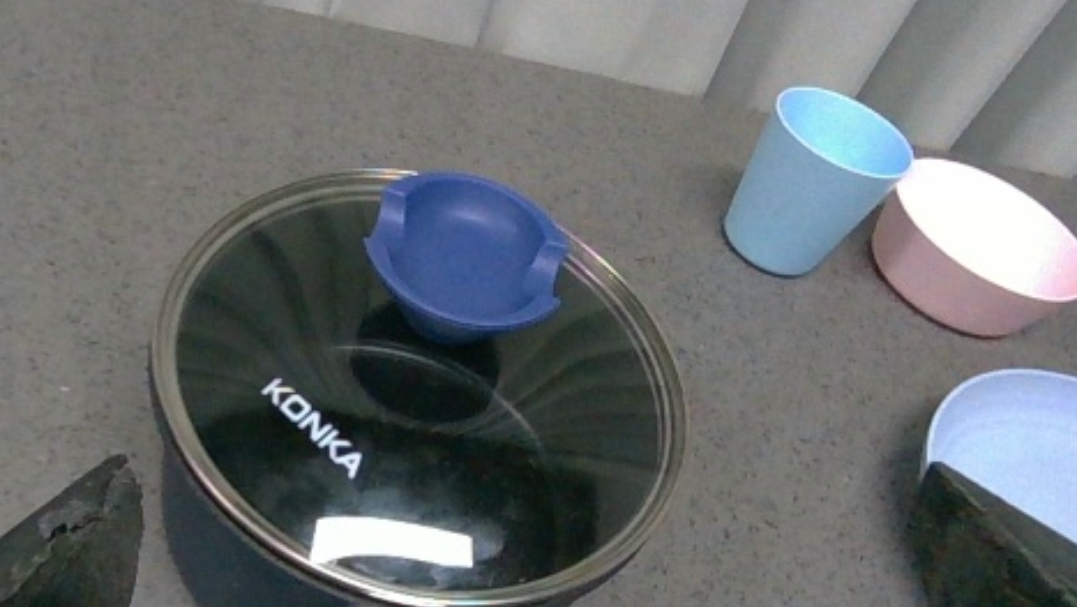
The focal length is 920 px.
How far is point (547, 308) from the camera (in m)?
0.249
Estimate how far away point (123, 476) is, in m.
0.095
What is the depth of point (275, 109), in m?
0.505
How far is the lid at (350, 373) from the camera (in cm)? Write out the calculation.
Actual size ≈ 16.0 cm
Endpoints: (165, 303), (668, 493)
Size in pixels = √((668 - 165)² + (493 - 303)²) = 538 px
Distance from the camera = focal length × actual size / size in pixels = 920 × 16.0 / 538 = 27.4 cm
